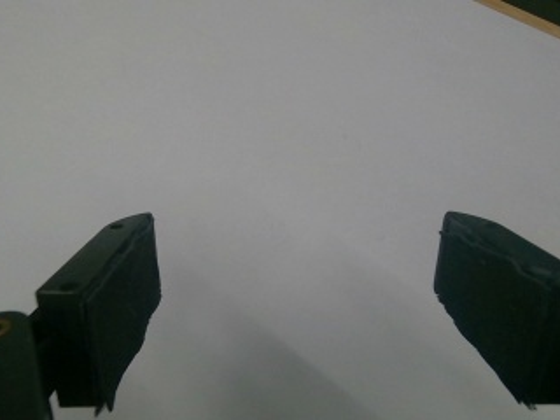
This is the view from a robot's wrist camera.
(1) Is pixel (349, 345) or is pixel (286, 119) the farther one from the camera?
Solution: Pixel (286, 119)
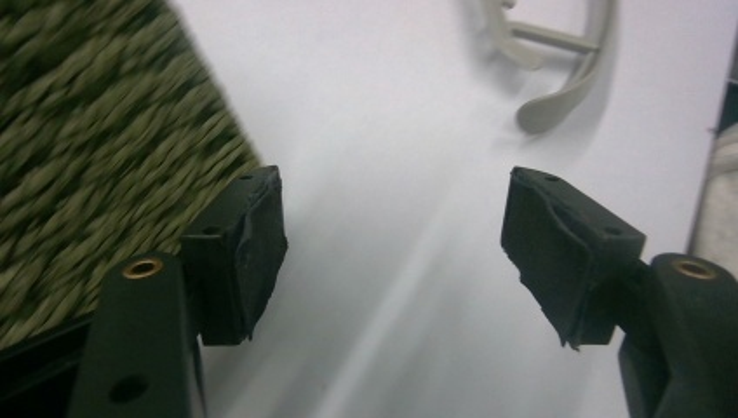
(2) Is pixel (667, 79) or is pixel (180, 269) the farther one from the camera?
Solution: Pixel (667, 79)
